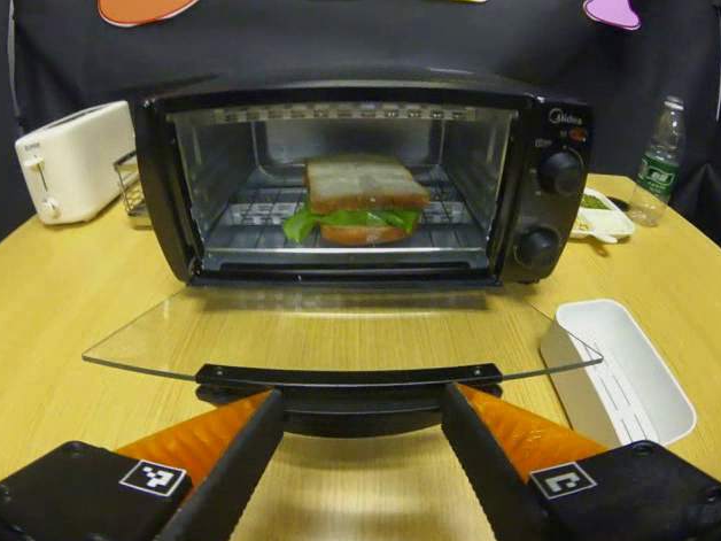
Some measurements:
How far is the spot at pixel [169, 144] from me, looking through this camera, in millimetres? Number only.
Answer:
214
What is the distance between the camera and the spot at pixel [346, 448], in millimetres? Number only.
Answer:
194
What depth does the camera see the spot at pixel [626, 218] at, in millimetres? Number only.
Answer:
376
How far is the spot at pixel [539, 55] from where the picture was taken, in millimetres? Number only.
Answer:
490
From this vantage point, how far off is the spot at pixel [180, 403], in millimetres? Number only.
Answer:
209
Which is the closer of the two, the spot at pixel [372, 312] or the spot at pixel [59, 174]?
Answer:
spot at pixel [372, 312]
